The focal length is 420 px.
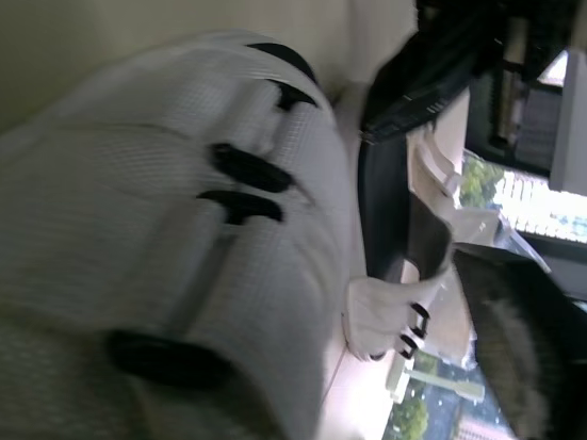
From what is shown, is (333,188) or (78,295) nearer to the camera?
(78,295)

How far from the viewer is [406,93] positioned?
0.160 metres

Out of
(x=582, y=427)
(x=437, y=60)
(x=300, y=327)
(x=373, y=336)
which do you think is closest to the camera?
(x=582, y=427)

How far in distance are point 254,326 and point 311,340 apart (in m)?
0.019

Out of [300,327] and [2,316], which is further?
[300,327]

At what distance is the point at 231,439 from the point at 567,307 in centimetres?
6.5

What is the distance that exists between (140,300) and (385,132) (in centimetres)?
12.6

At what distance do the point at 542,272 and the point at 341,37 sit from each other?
0.167 metres

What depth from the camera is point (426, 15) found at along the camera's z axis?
0.161 metres

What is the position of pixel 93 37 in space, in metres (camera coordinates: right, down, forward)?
(-0.048, -0.043, 0.100)

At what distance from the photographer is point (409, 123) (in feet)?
0.554

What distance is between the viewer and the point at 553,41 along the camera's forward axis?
15.1 cm

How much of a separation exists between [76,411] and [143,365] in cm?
1.2

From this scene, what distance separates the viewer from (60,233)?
8.0 cm

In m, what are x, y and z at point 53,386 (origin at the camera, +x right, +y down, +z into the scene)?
(-0.037, 0.026, 0.063)

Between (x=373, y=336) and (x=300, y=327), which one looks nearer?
(x=300, y=327)

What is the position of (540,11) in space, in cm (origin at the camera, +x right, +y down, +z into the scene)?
(8.7, -7.4, 14.6)

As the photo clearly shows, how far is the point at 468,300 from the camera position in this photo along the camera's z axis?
9.6 cm

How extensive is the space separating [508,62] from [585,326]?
12.4 centimetres

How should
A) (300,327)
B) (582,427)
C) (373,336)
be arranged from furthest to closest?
(373,336) > (300,327) > (582,427)

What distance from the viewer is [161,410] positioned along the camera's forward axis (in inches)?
2.75

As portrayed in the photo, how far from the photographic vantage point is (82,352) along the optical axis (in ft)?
0.219

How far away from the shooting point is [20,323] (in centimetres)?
6.5
